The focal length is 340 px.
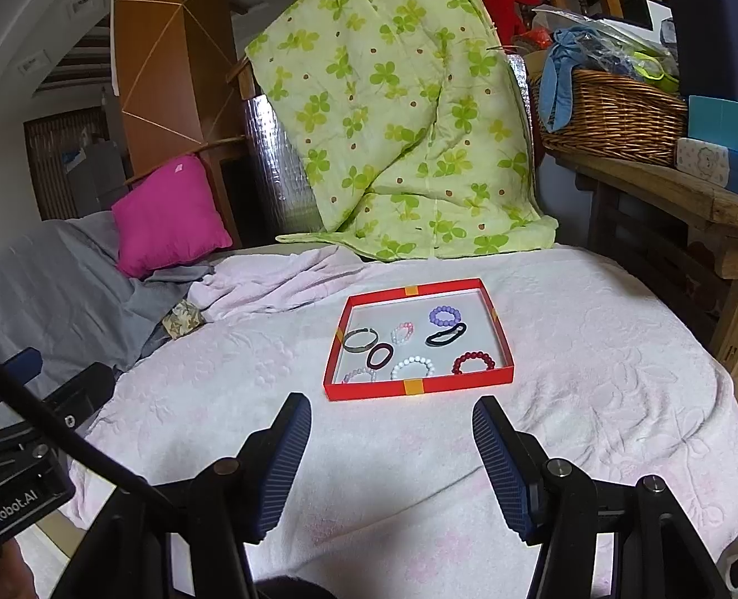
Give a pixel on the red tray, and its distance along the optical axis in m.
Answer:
(417,386), 0.451 m

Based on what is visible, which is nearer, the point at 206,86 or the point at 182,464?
the point at 182,464

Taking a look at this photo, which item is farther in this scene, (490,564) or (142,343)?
(142,343)

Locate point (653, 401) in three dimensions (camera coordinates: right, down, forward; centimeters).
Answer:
(38.4, 13.7, 33.0)

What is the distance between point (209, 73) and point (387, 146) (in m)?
0.743

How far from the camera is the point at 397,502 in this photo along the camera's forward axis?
12.61 inches

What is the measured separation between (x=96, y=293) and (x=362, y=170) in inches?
35.40

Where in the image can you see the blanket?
(578, 341)

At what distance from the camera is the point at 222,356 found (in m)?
0.651

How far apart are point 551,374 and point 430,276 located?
0.405 meters

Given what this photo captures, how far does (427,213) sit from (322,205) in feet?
1.180

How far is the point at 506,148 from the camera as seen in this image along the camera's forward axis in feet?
3.178

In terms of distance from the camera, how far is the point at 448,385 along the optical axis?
1.459 ft

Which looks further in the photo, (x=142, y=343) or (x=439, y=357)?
(x=142, y=343)

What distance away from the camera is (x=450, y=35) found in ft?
2.700

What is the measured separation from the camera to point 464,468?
0.337m

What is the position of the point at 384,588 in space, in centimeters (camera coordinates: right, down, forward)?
(1.0, 27.3, 23.8)

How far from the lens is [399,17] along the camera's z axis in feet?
2.771

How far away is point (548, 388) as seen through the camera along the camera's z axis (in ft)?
1.356
